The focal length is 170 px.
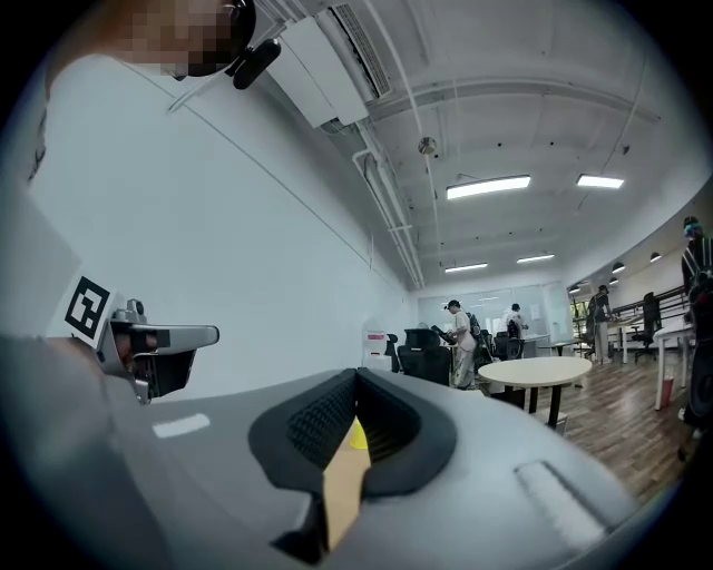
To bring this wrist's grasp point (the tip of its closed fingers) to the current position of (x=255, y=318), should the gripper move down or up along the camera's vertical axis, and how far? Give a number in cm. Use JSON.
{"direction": "down", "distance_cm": 13.4}

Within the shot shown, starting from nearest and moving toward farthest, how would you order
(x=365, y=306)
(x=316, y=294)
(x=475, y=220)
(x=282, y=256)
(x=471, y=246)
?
(x=282, y=256)
(x=316, y=294)
(x=365, y=306)
(x=475, y=220)
(x=471, y=246)

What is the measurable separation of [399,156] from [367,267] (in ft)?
5.933

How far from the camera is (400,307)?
4067mm

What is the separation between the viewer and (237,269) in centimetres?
78.1

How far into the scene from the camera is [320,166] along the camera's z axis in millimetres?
1628

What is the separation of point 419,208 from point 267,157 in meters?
3.188

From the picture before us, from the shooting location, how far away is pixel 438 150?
6.500 ft

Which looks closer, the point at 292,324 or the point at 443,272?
the point at 292,324

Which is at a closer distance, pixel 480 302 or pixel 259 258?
pixel 259 258

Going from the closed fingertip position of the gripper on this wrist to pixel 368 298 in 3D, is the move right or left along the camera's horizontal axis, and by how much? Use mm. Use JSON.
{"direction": "right", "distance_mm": 180}

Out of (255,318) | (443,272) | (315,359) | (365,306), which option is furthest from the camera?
(443,272)

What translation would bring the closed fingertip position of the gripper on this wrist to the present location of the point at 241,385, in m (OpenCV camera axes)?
(-0.573, 0.458, 0.573)

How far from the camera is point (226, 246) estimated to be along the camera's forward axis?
73.2cm

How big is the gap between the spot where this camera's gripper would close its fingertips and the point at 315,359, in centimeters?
126.8

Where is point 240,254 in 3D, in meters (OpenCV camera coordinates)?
(-0.626, -0.167, 0.799)

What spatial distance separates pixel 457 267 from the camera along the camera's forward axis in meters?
4.350

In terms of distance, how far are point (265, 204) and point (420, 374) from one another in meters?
1.767

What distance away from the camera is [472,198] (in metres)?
2.805

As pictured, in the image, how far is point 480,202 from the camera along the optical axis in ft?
9.351

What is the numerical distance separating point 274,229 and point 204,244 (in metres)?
0.477

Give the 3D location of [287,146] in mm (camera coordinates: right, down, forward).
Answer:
(-598, -1229, 1176)

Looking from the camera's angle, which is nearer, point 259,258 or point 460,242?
point 259,258

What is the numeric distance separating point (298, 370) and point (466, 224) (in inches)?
181.05

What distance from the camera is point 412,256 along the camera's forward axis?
352.3 cm

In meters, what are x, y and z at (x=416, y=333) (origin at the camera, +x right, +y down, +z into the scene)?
(0.509, 0.408, 1.341)

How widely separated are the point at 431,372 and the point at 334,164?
8.511 feet
